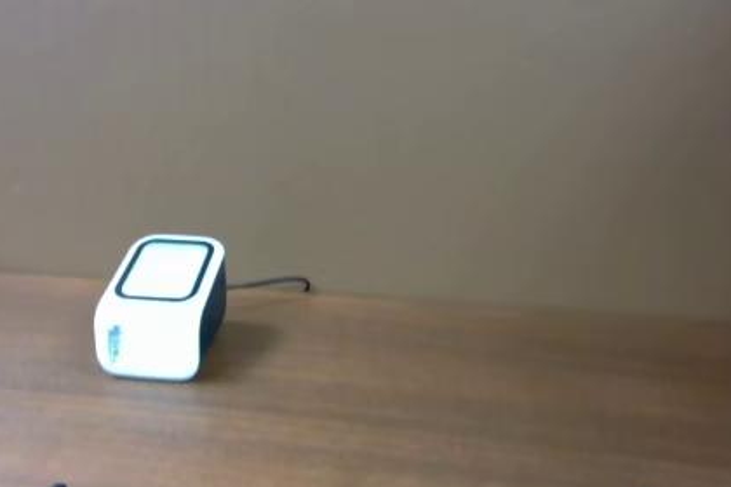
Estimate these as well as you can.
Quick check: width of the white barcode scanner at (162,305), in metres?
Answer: 0.10 metres
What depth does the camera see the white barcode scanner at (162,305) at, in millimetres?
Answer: 456 millimetres
